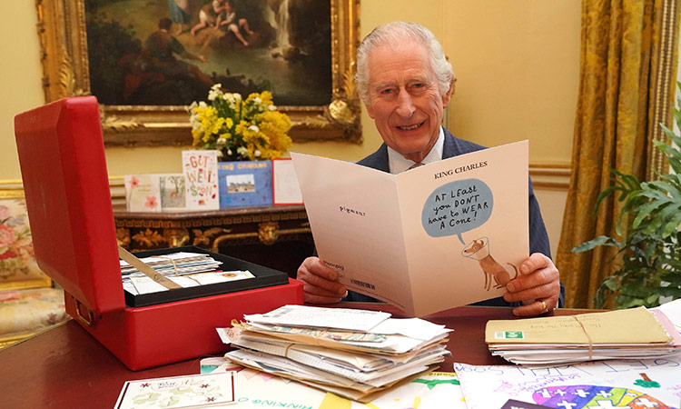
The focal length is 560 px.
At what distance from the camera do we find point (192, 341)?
3.32 ft

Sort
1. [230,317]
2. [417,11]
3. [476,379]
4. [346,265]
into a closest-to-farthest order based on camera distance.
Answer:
[476,379], [230,317], [346,265], [417,11]

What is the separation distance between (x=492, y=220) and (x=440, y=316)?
27cm

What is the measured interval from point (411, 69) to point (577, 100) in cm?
199

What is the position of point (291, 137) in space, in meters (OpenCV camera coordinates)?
(-0.34, -0.47, 3.94)

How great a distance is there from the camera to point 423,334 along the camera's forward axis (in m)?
0.92

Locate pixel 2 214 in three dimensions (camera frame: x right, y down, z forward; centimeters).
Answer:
(-188, 6, 314)

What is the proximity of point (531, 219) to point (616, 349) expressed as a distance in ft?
2.45

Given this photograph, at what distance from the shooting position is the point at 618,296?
95.6 inches

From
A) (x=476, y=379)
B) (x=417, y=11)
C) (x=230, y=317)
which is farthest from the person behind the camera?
(x=417, y=11)

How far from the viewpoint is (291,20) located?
3.88 m

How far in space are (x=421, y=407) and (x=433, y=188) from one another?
0.42 metres

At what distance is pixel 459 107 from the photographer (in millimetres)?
4355

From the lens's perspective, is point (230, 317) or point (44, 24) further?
point (44, 24)

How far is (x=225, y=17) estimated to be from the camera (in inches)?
144

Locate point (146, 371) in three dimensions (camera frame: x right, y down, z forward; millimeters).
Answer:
(-332, 286, 968)

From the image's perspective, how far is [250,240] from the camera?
122 inches

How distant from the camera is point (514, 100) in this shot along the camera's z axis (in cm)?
379

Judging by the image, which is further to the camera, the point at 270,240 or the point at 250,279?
the point at 270,240

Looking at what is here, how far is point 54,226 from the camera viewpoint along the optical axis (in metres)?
1.04

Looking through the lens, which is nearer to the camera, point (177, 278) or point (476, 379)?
point (476, 379)

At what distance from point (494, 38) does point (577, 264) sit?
171 cm

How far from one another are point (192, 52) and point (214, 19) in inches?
10.3
